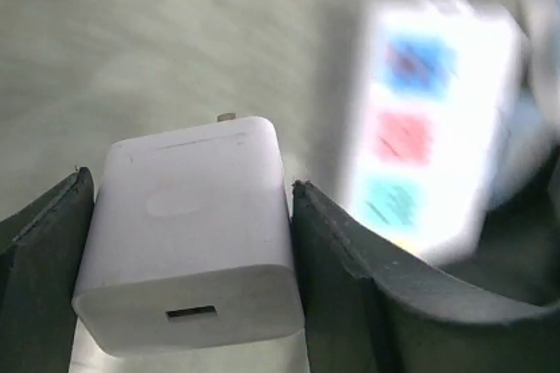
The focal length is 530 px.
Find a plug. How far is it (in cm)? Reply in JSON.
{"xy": [187, 239], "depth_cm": 12.2}
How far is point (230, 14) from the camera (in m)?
0.298
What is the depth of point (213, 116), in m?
0.303
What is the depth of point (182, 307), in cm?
12.0
